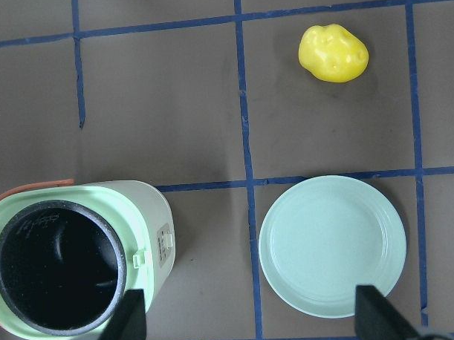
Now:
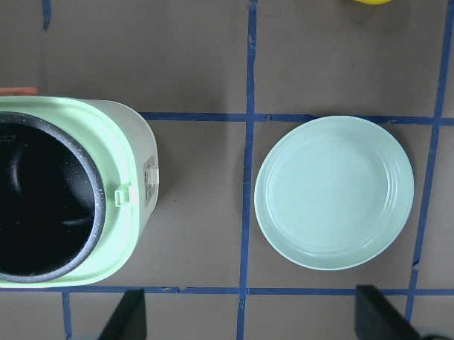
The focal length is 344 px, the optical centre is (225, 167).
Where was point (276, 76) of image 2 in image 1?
[268, 146]
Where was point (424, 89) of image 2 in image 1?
[402, 145]
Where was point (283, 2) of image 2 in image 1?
[267, 87]
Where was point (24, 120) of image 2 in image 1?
[64, 205]
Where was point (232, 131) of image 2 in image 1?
[235, 195]
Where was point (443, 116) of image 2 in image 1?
[423, 167]
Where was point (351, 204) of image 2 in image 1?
[350, 253]
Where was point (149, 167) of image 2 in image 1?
[163, 233]
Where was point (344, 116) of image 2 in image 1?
[331, 176]
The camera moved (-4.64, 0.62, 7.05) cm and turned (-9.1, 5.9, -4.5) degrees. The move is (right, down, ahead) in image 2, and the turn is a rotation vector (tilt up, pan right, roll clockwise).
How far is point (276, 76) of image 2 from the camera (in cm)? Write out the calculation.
In image 1: (268, 146)
Lens distortion: small
Corrected for the turn = (268, 146) rotated by (9.1, -5.9, 4.5) degrees = (237, 93)
Shift in x = 237 - 276 = -39 px
Pixels from centre = 237 - 225 = 12 px
Depth = (focal length · move right - pixels from centre · move ahead) / shift = (344 · (-4.64) - 12 · 7.05) / (-39) = (-1596.16 - 84.6) / (-39) = -1680.76 / (-39) = 43.1 cm
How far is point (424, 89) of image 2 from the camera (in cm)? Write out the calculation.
In image 1: (402, 145)
Lens distortion: small
Corrected for the turn = (402, 145) rotated by (9.1, -5.9, 4.5) degrees = (365, 104)
Shift in x = 365 - 424 = -59 px
Pixels from centre = 365 - 225 = 140 px
Depth = (focal length · move right - pixels from centre · move ahead) / shift = (344 · (-4.64) - 140 · 7.05) / (-59) = (-1596.16 - 987) / (-59) = -2583.16 / (-59) = 43.8 cm
